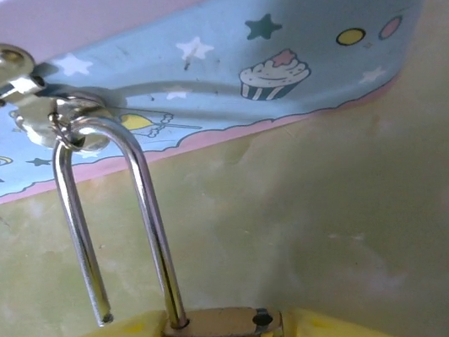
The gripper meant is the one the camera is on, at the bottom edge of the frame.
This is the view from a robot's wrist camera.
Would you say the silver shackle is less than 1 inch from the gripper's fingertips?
no
